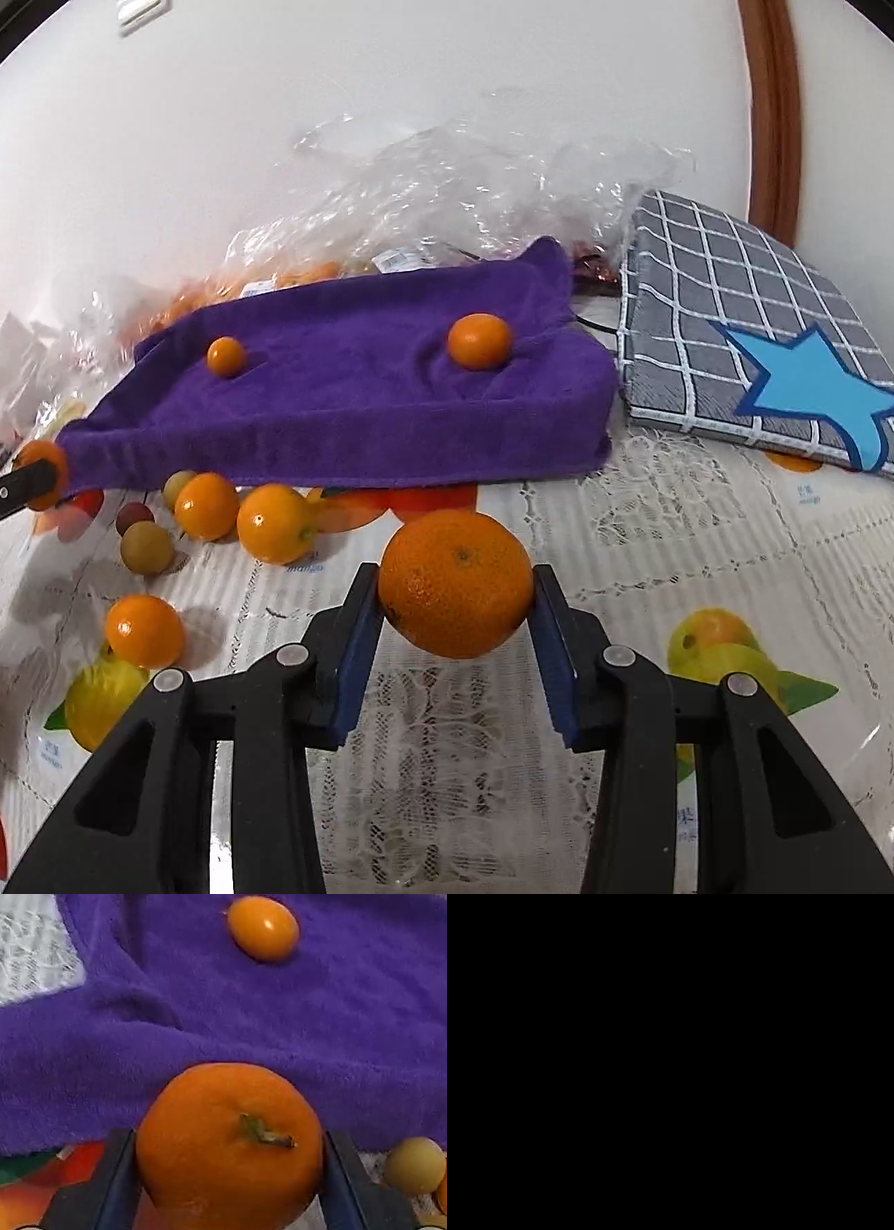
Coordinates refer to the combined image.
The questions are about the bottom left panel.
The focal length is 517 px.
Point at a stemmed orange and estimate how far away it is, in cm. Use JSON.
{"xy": [230, 1153], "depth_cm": 10.0}
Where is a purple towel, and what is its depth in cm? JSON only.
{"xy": [321, 1017], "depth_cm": 25.7}
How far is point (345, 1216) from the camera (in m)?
0.089
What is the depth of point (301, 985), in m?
0.272
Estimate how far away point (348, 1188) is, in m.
0.092
